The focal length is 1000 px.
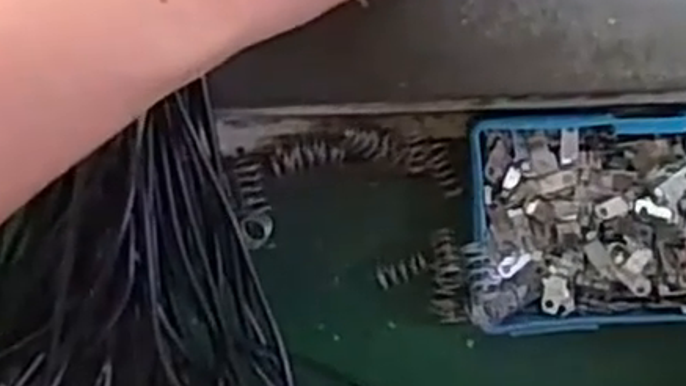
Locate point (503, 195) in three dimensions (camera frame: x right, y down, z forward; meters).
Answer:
(0.053, 0.001, 0.330)

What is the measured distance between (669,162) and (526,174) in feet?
0.161

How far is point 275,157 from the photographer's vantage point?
0.336 metres

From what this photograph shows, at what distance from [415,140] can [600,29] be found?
0.071 m

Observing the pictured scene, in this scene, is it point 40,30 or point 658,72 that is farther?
point 658,72

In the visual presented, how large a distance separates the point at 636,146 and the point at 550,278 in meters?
0.053

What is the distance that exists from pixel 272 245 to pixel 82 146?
15.5cm

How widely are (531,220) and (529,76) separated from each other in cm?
5.2

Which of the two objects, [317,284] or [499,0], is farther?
[317,284]

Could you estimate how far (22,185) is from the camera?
0.200m

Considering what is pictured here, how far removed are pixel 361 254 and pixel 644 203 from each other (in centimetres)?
9.9

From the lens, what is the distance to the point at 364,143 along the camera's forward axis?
1.098 feet

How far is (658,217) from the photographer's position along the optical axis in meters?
0.334

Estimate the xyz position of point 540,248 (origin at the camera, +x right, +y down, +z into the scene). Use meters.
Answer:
(0.067, 0.019, 0.336)

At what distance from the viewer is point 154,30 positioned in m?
0.196

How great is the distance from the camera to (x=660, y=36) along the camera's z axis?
1.001 ft

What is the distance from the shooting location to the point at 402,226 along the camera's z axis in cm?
34.5

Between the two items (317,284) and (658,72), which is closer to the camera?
(658,72)

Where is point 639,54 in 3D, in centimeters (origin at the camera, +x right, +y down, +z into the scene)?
(9.3, -4.4, 30.6)

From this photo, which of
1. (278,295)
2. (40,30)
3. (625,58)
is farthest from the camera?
(278,295)

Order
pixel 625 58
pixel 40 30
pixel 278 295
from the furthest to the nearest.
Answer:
pixel 278 295
pixel 625 58
pixel 40 30

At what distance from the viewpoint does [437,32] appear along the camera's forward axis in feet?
1.017

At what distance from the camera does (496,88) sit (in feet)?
1.035
